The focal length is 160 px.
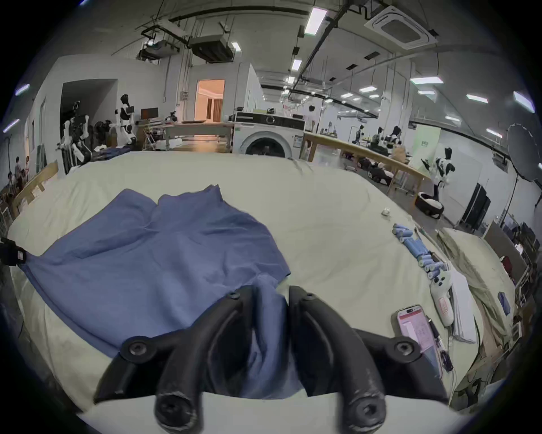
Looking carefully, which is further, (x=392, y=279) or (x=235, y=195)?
(x=235, y=195)

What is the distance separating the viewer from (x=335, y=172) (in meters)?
0.84

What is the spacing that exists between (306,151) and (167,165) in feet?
3.69

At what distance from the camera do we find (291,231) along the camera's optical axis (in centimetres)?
33.1

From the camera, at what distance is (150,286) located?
169 mm

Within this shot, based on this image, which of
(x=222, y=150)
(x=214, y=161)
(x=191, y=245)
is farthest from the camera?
(x=222, y=150)

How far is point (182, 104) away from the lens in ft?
14.71

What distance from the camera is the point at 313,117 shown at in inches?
260.29

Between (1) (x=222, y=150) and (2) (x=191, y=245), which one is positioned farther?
(1) (x=222, y=150)

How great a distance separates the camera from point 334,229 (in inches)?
14.30

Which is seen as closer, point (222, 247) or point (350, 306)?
point (350, 306)

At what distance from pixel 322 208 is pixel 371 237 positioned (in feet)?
0.52

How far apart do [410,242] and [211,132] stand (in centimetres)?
165.0

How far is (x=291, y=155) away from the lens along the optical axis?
134.3 cm

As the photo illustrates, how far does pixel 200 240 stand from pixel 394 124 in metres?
7.18

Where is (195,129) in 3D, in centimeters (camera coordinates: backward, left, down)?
(-127.5, 71.7, -83.5)

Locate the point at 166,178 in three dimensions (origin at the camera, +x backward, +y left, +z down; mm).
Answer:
(-485, 371, -139)

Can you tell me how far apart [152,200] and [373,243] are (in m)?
0.55

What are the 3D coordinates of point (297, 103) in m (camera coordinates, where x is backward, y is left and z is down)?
(-6.540, -1.301, -5.574)

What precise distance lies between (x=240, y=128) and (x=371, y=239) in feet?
4.15

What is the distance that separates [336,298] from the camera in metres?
0.21

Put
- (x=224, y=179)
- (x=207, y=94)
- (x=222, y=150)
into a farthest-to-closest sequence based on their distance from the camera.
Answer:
(x=207, y=94) > (x=222, y=150) > (x=224, y=179)

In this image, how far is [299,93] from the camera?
20.444 feet
